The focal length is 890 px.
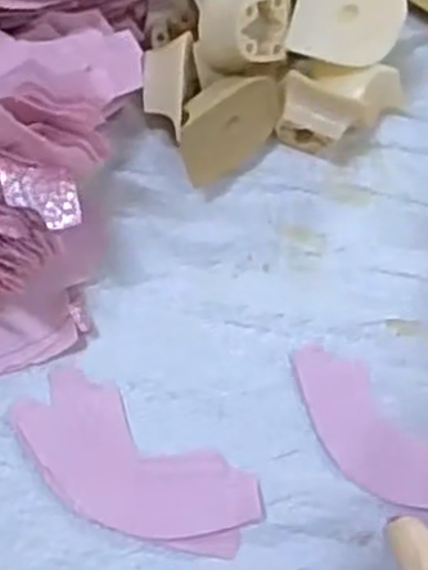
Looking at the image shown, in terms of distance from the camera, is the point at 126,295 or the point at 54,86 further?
the point at 126,295

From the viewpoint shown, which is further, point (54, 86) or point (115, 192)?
point (115, 192)

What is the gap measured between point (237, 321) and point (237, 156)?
82mm

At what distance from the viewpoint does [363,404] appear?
45.4 cm

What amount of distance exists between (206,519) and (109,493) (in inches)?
1.90

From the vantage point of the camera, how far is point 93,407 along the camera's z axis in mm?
432

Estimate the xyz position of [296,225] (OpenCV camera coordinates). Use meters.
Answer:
(0.041, -0.029, 0.468)

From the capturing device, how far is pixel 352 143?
476 mm

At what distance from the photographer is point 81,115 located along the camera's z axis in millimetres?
383

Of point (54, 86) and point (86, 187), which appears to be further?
point (86, 187)

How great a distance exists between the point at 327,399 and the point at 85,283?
0.134m

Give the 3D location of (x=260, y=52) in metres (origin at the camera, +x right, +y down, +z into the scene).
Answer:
(0.020, -0.109, 0.436)

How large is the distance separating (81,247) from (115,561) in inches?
6.16

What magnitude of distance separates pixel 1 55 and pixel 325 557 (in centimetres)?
28.5

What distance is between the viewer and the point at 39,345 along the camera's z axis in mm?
429

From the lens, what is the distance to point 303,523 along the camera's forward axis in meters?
0.433

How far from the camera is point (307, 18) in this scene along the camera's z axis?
43.5 cm

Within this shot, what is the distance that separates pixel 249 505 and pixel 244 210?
14.9 centimetres

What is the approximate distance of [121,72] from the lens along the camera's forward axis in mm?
421

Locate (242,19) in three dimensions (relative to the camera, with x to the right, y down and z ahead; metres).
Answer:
(0.012, -0.121, 0.426)

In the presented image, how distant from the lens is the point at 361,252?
473mm
